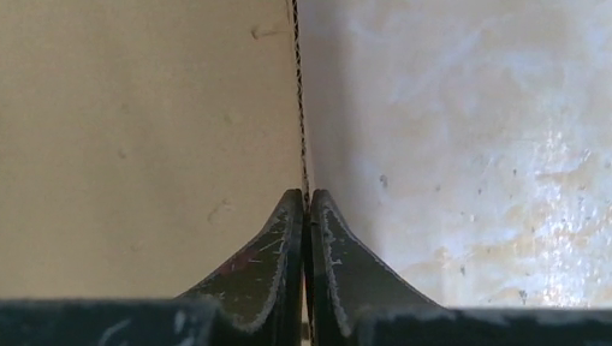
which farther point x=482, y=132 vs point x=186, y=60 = point x=482, y=132
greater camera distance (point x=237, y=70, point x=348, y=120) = point x=348, y=120
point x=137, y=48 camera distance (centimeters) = 20.3
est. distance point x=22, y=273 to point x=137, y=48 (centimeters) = 12.2
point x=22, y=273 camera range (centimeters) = 24.6
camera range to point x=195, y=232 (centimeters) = 22.4
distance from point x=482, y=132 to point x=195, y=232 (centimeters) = 13.7
